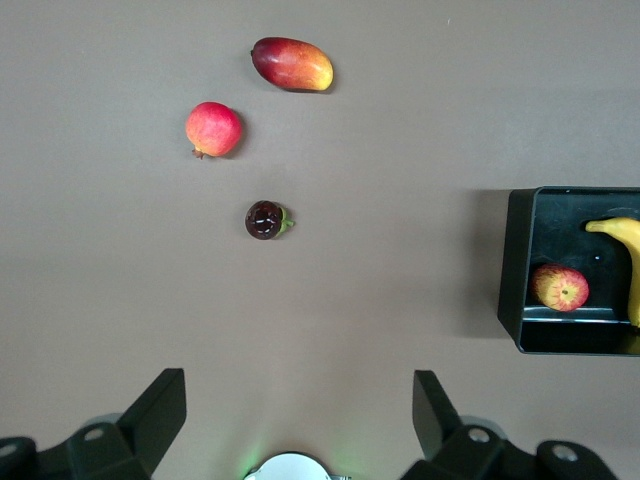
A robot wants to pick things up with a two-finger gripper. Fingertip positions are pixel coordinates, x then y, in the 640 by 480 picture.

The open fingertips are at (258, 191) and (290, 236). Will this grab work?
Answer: Yes

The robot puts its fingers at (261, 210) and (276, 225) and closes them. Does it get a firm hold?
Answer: No

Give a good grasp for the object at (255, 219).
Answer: [[254, 197], [281, 239]]

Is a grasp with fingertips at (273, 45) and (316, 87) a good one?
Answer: No

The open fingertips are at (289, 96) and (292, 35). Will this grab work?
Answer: Yes

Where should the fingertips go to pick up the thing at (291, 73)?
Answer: [[291, 96], [293, 35]]

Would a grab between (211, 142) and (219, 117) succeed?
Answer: No

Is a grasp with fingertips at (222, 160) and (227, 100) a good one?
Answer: Yes

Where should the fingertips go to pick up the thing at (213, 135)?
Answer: [[208, 158], [222, 99]]

